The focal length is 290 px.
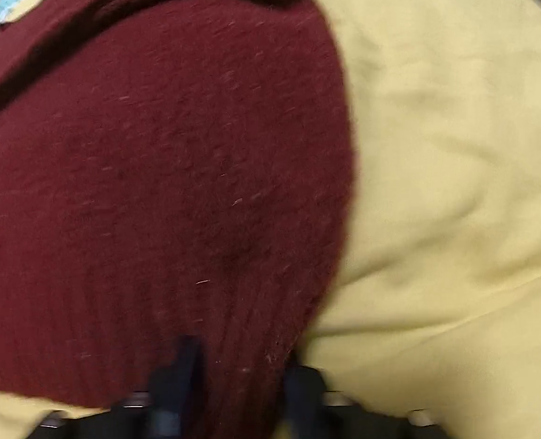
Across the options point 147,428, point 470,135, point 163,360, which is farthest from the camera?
point 470,135

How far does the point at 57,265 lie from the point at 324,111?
12.9cm

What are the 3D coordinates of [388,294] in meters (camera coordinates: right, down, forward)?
(0.045, 0.027, 0.101)

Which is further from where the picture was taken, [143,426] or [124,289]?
[124,289]

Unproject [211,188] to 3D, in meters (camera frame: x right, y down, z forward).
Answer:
(-0.021, -0.011, 0.102)

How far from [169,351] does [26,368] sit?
0.091 m

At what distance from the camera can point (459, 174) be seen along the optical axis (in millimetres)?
108

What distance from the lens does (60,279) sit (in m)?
0.100

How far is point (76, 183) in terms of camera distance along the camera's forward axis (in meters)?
0.109

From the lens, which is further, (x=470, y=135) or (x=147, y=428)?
(x=470, y=135)

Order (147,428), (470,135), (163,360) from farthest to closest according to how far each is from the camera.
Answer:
(470,135)
(163,360)
(147,428)

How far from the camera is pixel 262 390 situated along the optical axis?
8.5cm

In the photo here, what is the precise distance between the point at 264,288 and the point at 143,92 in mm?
103

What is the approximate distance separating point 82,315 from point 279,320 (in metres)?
0.081

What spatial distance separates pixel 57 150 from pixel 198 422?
5.59 inches

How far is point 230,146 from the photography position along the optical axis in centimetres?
10.5

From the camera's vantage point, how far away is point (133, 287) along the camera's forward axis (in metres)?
0.098

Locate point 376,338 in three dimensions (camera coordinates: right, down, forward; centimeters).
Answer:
(4.1, 4.3, 9.7)

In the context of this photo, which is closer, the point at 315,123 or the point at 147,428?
the point at 147,428

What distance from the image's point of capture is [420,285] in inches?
3.98

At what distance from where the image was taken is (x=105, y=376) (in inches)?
3.54

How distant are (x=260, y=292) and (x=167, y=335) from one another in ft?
0.124

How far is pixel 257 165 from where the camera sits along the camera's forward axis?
0.336ft
